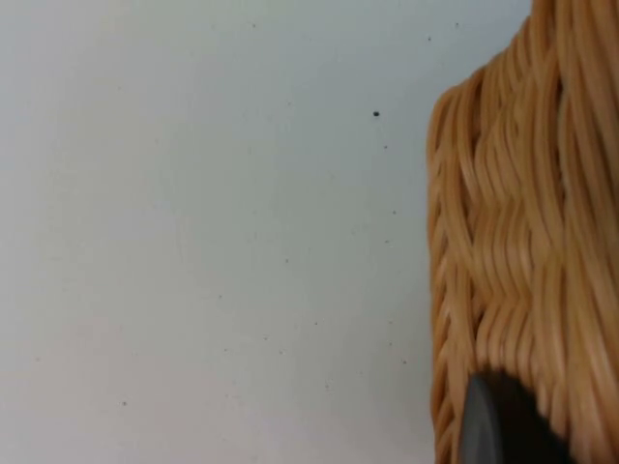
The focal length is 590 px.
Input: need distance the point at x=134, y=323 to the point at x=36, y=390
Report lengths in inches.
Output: 1.4 in.
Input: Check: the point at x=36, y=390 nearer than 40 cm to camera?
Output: Yes.
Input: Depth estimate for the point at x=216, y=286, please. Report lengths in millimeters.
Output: 208 mm.
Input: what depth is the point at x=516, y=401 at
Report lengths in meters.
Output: 0.102 m.
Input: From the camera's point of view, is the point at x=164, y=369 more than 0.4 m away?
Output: No.
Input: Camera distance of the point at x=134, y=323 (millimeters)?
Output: 196 mm.
